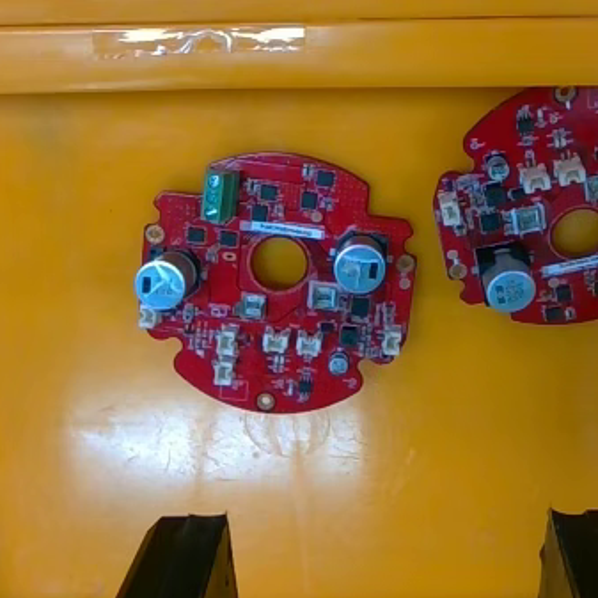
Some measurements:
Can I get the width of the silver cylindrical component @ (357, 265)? 0.016 m
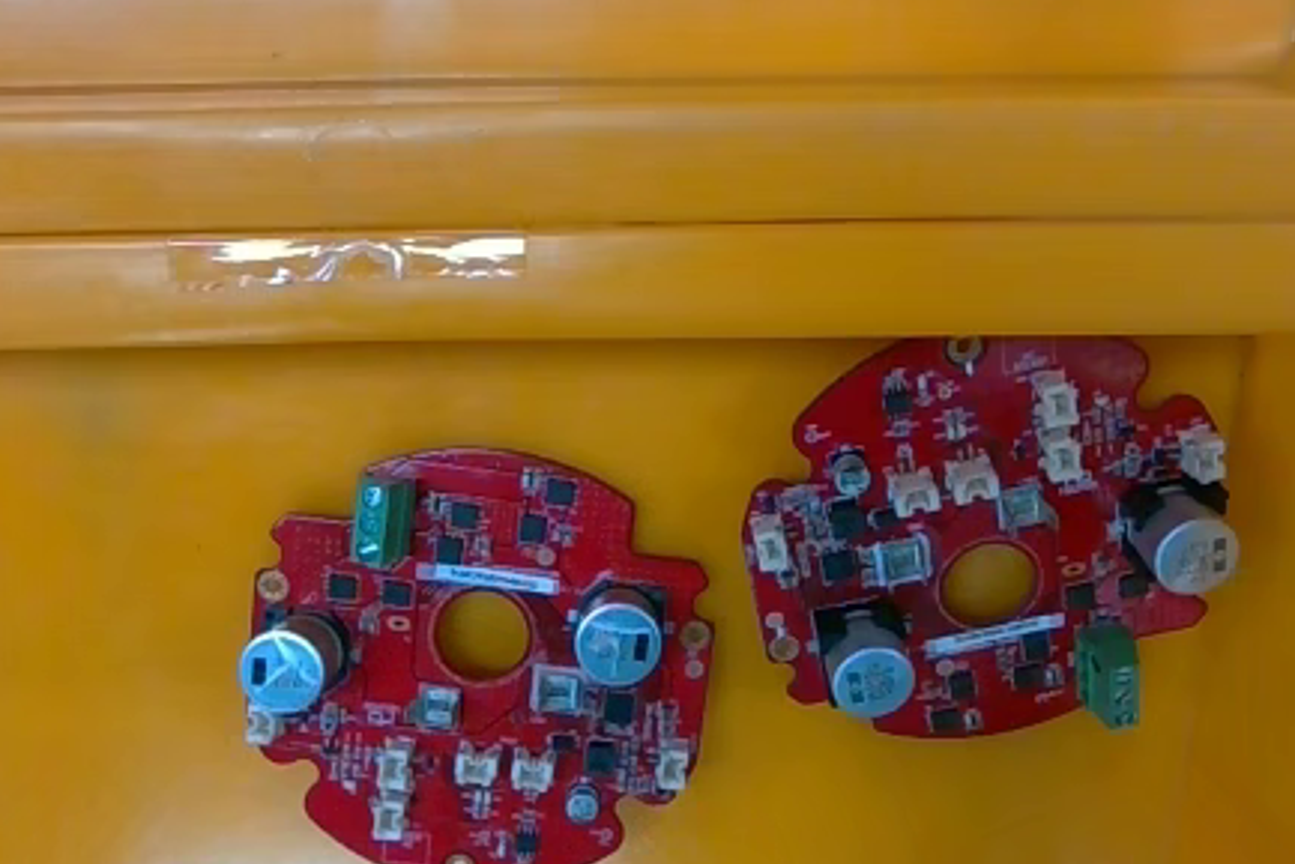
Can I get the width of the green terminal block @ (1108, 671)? 0.011 m
